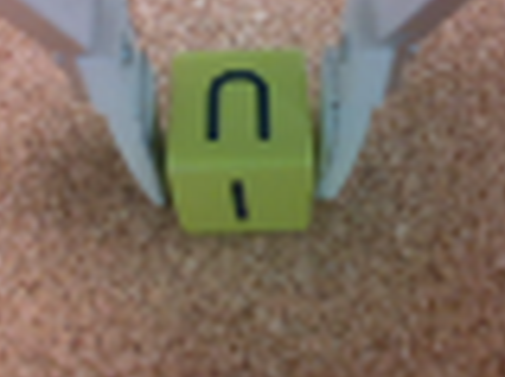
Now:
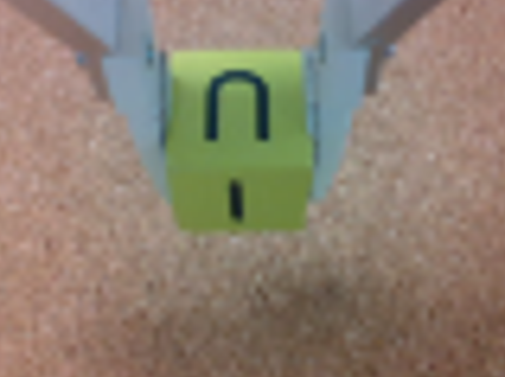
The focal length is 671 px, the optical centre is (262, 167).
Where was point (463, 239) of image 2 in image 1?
out of view
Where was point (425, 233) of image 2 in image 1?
[485, 88]
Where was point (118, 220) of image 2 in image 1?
[80, 113]
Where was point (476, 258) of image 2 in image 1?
out of view
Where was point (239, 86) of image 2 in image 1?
moved
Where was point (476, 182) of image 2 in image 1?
out of view
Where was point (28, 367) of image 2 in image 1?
out of view
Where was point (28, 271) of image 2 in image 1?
out of view
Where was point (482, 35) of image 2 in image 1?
out of view
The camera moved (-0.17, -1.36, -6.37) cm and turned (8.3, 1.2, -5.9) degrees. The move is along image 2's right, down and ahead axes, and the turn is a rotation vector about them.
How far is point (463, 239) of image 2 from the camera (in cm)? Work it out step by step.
In image 1: out of view, so can't triangulate
Estimated depth: about 26.6 cm
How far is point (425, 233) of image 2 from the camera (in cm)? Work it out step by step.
In image 1: (485, 88)
Lens distortion: small
Corrected for the turn = (485, 88) rotated by (-8.3, -1.2, 5.9) degrees = (471, 208)
Parallax in x = 471 - 425 = 46 px
Pixels from centre = 471 - 262 = 209 px
Depth = (focal length * move right - pixels from centre * move ahead) / parallax = (671 * (-0.17) - 209 * (-6.37)) / 46 = (-114.07 - (-1331.33)) / 46 = 1217.26 / 46 = 26.5 cm
